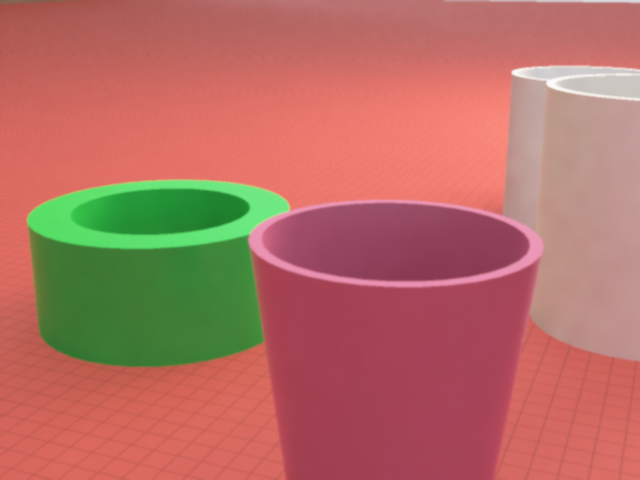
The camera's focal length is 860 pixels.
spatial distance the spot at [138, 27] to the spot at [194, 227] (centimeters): 212.5
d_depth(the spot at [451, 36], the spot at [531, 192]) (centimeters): 155.2
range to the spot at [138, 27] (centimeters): 240.4
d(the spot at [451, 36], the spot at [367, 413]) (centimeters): 196.0
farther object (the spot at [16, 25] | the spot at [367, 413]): spot at [16, 25]
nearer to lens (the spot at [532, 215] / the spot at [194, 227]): spot at [194, 227]
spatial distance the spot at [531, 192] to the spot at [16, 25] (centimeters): 231.9
